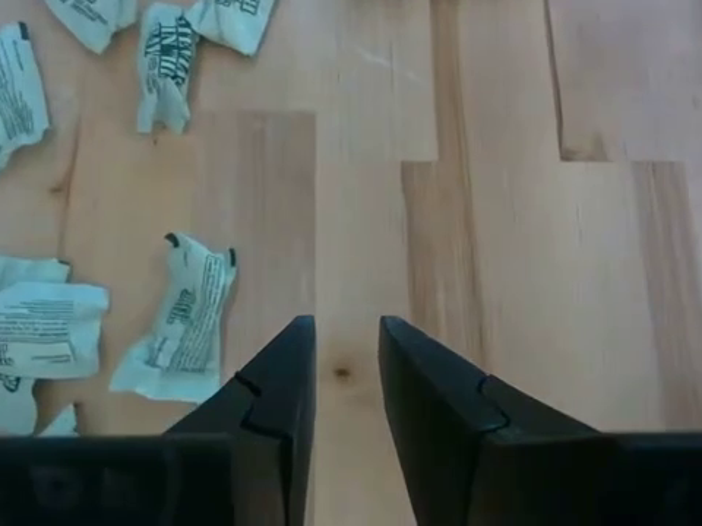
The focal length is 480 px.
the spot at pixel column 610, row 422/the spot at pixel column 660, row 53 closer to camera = the spot at pixel column 610, row 422
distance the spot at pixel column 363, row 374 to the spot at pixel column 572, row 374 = 0.067 m
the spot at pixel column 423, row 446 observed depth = 0.079 m
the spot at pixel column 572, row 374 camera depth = 0.159 m
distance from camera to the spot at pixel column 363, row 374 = 0.155 m
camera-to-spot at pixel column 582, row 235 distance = 0.169 m
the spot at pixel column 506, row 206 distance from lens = 0.170 m
